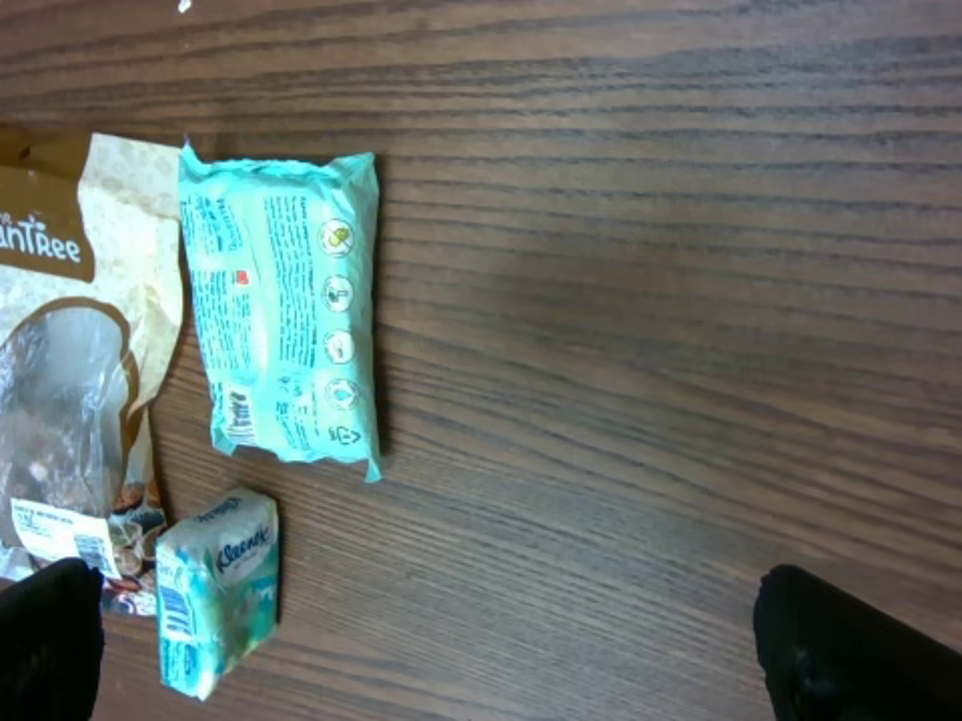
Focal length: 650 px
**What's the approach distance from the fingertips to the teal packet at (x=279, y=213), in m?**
~0.154 m

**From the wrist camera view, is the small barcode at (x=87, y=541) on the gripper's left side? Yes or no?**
Yes

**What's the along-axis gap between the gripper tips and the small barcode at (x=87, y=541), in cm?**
~16.0 cm

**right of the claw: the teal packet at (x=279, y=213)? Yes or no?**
No

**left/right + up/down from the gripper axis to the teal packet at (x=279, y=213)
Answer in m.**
Left by 0.059 m and up by 0.023 m

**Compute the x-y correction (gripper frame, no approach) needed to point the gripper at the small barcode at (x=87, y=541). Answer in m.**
Left by 0.165 m and down by 0.128 m

